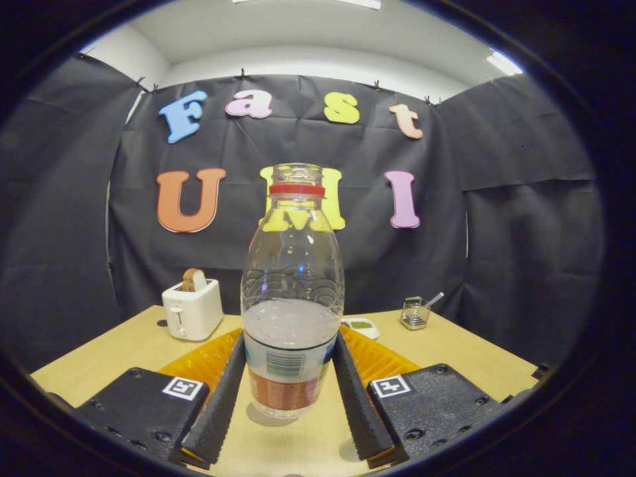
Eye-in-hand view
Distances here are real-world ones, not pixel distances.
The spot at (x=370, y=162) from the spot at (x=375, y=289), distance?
My estimate is 25.5 in.

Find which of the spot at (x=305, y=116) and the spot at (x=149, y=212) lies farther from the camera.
The spot at (x=305, y=116) is further away.

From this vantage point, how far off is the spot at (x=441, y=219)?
37.4 in from the camera.

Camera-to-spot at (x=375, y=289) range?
Roughly 34.7 in from the viewpoint.

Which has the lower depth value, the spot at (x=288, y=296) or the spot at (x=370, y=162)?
The spot at (x=288, y=296), by the look of it.

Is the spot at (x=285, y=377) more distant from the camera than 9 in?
No

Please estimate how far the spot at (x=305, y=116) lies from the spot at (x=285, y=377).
Close to 43.1 in.

